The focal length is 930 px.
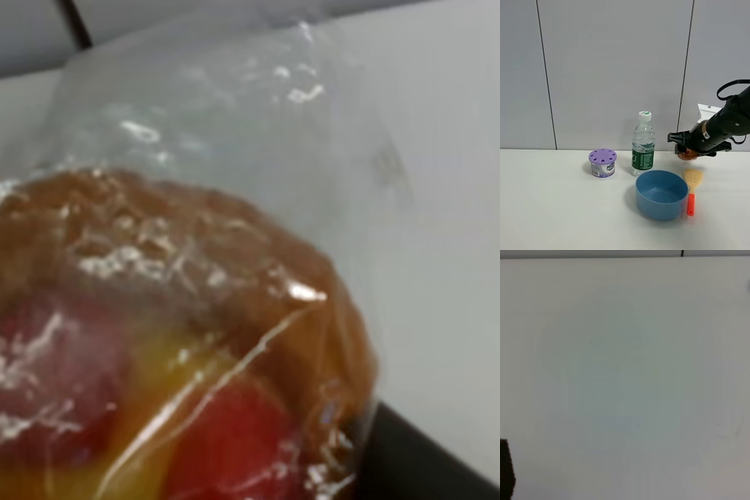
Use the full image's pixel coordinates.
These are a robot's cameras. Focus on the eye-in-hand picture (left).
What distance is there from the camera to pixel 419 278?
0.185m

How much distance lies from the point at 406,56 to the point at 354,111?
17 millimetres

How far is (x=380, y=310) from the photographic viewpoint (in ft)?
0.600

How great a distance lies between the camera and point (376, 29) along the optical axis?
0.208 meters

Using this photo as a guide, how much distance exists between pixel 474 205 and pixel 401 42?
4.1 cm

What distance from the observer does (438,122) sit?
0.197 m

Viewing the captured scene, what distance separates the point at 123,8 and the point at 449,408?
0.355ft

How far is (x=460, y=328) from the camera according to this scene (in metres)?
0.180

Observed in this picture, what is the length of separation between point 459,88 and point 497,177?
0.071 feet

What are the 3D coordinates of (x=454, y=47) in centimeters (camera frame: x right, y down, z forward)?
(4.3, -4.3, 20.4)

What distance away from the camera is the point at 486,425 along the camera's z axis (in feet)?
0.565

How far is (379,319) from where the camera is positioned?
182 mm

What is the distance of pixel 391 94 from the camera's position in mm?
201

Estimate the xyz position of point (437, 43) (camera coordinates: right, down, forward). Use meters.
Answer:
(0.039, -0.044, 0.205)

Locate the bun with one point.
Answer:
(107, 429)
